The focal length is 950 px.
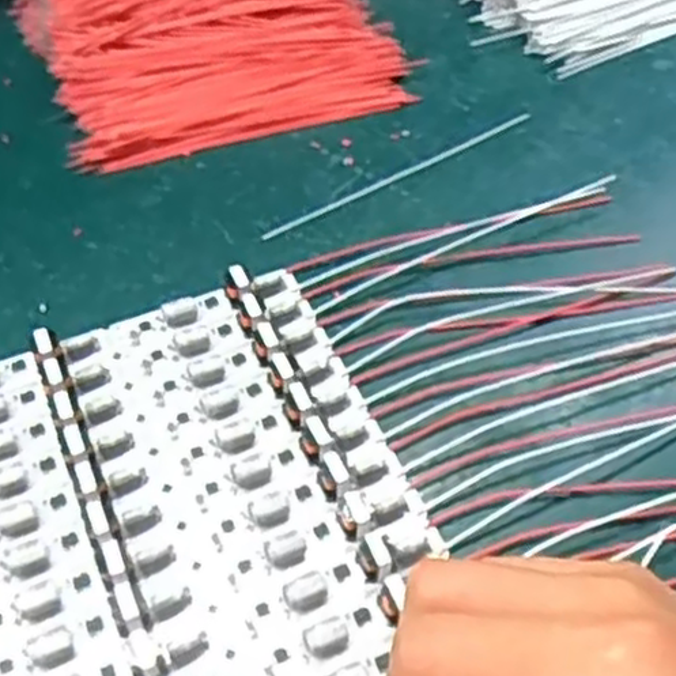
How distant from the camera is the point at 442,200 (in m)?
0.403

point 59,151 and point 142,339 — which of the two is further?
point 59,151

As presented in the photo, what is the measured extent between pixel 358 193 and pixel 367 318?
6.9cm

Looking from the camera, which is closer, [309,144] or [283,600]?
[283,600]

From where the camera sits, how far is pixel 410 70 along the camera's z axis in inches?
17.67

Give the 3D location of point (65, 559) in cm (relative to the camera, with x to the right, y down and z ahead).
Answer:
(-8.6, 7.0, 30.2)

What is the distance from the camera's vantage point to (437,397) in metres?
0.344

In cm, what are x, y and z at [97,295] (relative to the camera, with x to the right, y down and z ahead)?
(-9.4, -1.7, 36.9)

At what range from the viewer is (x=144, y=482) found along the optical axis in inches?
12.52

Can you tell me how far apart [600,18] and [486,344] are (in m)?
0.214

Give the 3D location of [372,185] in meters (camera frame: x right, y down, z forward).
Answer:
(0.015, -0.066, 0.408)

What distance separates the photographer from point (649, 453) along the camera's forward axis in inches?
13.03

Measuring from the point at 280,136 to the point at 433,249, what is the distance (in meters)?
0.094

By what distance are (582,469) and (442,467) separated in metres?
0.047

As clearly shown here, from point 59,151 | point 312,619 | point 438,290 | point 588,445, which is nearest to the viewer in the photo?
point 312,619

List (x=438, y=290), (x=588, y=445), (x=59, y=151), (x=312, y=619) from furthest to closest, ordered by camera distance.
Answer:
(x=59, y=151) > (x=438, y=290) > (x=588, y=445) > (x=312, y=619)

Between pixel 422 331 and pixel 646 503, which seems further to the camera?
pixel 422 331

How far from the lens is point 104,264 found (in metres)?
0.378

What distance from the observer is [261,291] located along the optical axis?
1.217ft

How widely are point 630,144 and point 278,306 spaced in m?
0.184

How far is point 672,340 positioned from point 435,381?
0.091m

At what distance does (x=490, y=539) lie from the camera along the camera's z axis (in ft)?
1.023

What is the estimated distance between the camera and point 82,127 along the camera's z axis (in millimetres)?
420
